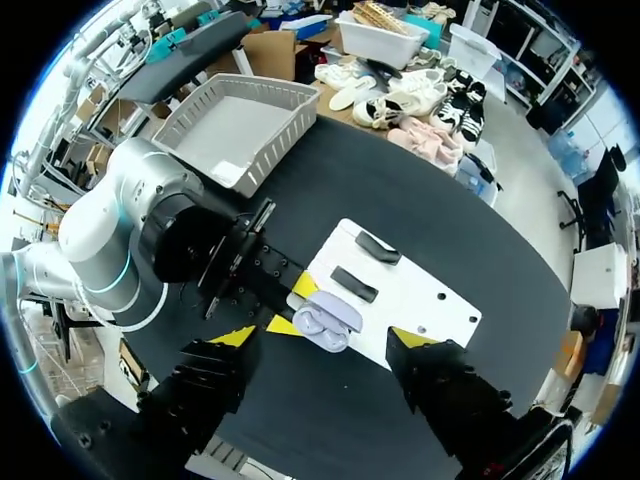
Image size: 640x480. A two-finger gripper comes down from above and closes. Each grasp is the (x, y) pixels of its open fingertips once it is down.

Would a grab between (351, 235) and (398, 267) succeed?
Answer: Yes

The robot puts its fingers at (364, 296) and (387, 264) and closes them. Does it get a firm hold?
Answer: No

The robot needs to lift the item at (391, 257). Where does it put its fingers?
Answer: [[367, 262], [382, 239]]

